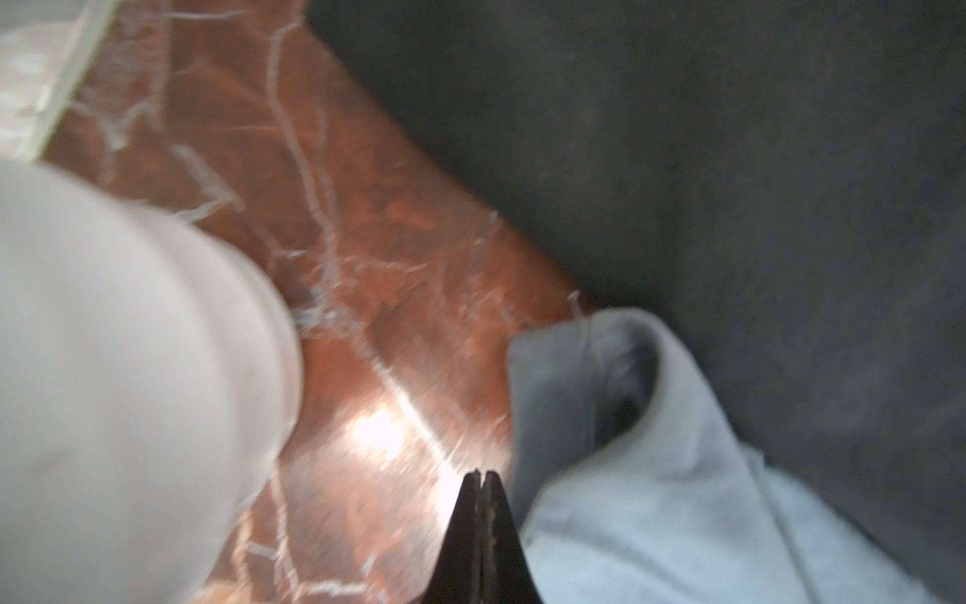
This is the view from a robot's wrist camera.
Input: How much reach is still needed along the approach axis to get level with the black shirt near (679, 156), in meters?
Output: Approx. 0.022 m.
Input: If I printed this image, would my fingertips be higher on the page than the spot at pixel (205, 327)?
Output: No.
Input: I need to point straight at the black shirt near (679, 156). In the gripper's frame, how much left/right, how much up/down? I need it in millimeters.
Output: It's 47 mm right and 80 mm up.
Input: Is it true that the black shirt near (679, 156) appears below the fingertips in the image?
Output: No.
